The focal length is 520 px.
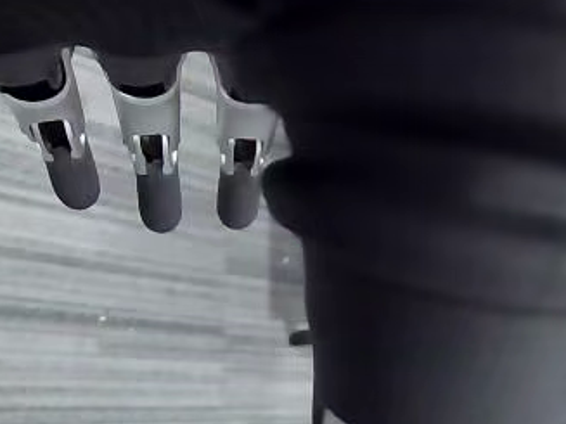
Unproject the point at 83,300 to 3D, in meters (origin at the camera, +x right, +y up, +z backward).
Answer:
(-0.250, -0.111, -0.638)

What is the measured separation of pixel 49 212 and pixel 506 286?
65.2cm

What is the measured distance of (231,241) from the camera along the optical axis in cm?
80.3

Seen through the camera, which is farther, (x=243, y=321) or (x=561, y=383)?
(x=243, y=321)

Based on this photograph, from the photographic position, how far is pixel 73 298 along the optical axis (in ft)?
2.067

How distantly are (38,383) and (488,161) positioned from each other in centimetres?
64.7

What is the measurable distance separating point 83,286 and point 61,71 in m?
0.564

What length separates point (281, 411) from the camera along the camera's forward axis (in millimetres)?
798

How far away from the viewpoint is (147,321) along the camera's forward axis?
0.690 meters

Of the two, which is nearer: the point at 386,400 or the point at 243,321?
the point at 386,400

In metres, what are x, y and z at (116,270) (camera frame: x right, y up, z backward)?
(-0.219, -0.078, -0.676)

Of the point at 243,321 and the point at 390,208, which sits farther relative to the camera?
the point at 243,321

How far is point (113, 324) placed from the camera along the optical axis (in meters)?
0.657

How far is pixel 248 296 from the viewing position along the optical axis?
2.621 ft

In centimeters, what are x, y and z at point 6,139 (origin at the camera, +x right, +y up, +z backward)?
(-32.4, 8.3, -61.9)

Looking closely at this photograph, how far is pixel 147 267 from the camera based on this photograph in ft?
2.316

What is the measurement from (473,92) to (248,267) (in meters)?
0.771

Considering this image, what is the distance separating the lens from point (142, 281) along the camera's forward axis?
2.284 feet

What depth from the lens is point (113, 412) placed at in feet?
2.077

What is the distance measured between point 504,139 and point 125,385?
683 millimetres

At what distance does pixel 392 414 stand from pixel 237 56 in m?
0.047
